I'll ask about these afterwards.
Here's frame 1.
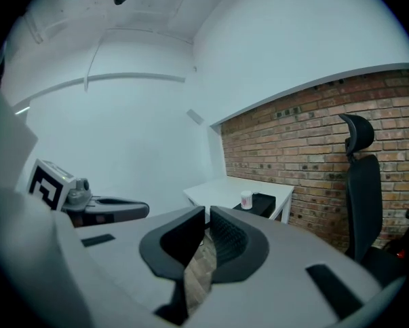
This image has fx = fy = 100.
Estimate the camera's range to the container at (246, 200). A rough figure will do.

Approximately 17 inches.

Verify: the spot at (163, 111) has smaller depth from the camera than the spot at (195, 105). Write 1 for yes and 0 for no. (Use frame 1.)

1

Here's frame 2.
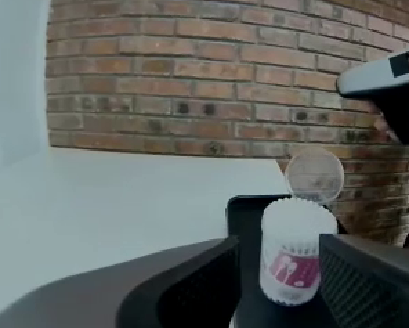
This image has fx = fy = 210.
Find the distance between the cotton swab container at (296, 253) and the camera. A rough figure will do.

Around 5 inches.

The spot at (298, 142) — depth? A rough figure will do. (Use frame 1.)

Looks like 22 inches.

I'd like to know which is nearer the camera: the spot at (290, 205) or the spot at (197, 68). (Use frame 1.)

That's the spot at (290, 205).

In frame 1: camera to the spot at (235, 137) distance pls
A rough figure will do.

42 inches or so.

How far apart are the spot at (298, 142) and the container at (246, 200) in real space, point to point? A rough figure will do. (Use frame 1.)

I get 23 inches.

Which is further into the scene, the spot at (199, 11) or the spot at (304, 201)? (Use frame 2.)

That's the spot at (199, 11).

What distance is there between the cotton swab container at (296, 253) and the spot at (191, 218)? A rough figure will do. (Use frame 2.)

I'd say 11 inches.

